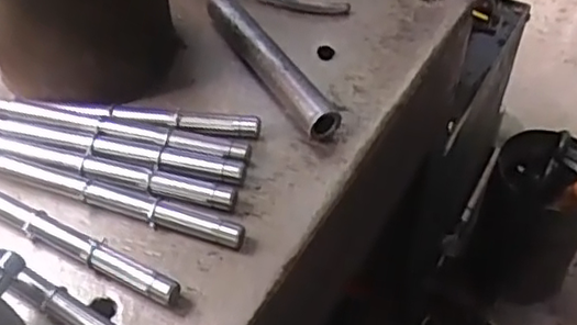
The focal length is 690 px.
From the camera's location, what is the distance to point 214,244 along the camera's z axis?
0.347 m

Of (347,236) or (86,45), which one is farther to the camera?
(347,236)

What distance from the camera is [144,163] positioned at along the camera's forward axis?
0.373 meters

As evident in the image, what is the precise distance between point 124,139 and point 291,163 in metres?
0.095

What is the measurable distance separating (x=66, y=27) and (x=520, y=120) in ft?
2.626

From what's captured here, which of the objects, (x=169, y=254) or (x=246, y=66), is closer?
(x=169, y=254)

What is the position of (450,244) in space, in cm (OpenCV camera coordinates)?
(20.1, 10.2, 86.4)

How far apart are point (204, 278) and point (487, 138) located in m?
0.710

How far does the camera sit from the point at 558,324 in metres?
0.811

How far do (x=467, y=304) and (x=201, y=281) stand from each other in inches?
21.81

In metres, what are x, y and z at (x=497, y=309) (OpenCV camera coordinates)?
(0.249, 0.175, 0.828)

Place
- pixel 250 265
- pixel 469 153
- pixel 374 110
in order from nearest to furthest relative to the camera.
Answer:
1. pixel 250 265
2. pixel 374 110
3. pixel 469 153

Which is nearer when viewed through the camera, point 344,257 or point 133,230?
point 133,230

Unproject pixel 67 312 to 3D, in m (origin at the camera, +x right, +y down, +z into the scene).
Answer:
(-0.102, 0.069, 0.316)

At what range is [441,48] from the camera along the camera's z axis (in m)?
0.464

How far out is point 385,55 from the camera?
0.456 m

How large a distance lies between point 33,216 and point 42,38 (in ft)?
0.333

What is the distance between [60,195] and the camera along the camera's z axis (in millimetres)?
365

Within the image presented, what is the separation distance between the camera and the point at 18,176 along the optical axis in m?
0.371

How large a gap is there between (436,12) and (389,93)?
0.093m

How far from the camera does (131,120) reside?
0.395 metres

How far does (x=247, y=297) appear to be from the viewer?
33.1 cm

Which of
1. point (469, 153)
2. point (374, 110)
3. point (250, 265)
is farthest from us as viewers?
point (469, 153)
